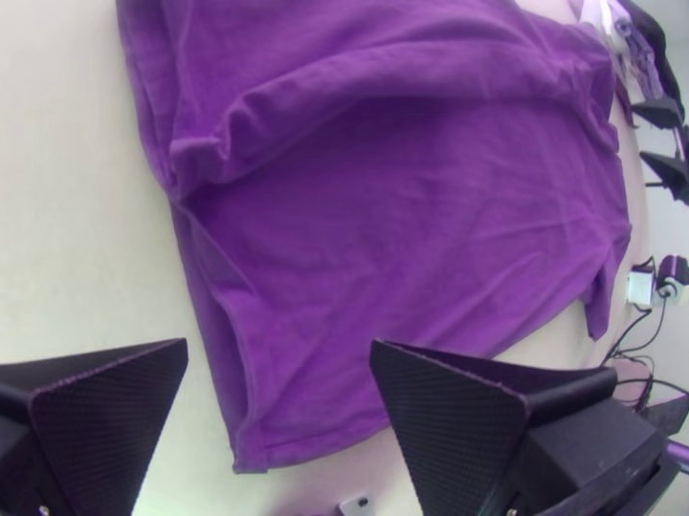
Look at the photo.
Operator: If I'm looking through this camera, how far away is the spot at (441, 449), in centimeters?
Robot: Roughly 7.0 cm
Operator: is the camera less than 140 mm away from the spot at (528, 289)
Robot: No
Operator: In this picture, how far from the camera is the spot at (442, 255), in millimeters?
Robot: Roughly 191 mm
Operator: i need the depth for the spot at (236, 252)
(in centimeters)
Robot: Roughly 14.4 cm
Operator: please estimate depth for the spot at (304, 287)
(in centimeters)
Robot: Roughly 15.6 cm
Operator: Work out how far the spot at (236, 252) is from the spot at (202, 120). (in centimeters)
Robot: Roughly 6.5 cm
